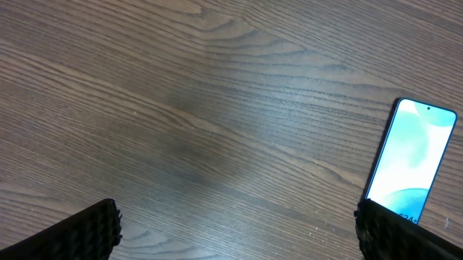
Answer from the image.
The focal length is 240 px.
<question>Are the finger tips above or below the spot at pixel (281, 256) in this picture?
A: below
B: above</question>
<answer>B</answer>
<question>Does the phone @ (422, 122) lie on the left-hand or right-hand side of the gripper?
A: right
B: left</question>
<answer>A</answer>
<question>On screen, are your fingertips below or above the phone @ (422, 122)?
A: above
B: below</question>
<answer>B</answer>
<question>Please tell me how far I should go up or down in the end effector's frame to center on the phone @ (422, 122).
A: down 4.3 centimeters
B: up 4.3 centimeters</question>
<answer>A</answer>
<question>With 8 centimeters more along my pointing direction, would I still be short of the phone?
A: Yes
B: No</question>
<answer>A</answer>
